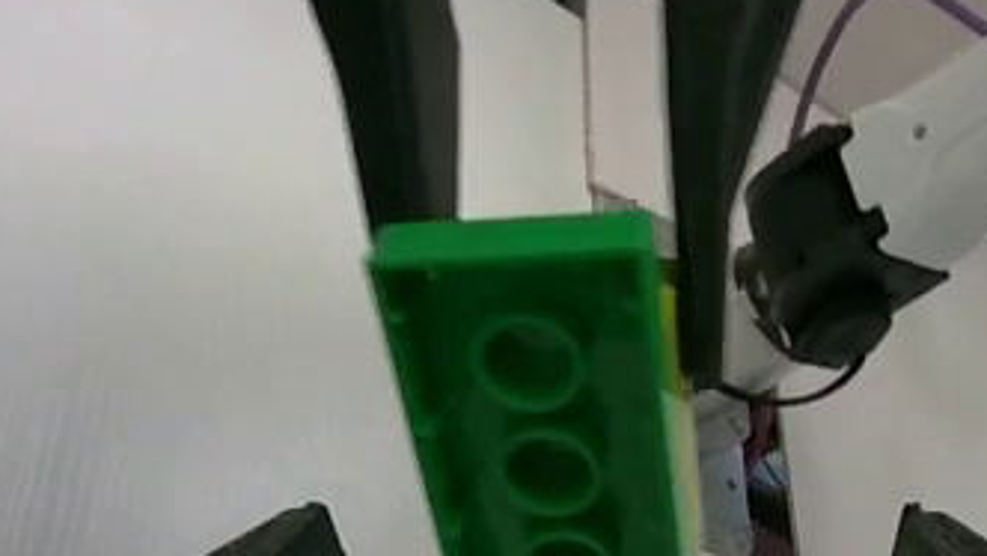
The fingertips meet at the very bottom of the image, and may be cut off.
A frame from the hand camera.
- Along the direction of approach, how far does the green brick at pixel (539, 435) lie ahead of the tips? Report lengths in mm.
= 5
